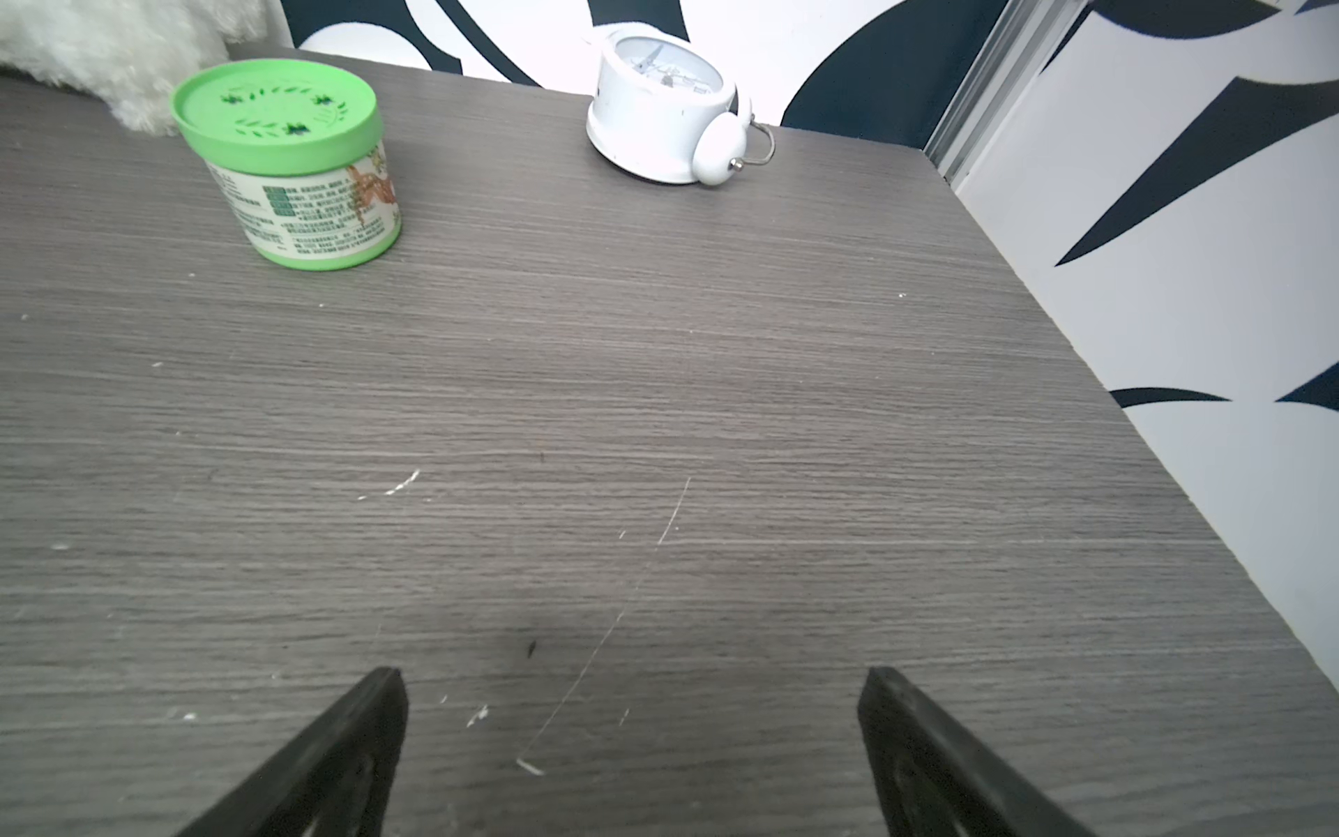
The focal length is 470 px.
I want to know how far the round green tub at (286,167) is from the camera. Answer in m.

0.172 meters or so.

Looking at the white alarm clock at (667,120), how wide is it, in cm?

10.3 centimeters or so.

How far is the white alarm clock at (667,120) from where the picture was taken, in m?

0.277 meters or so.

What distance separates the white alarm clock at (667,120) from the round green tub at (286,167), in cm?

Straight line: 19.5 centimeters.

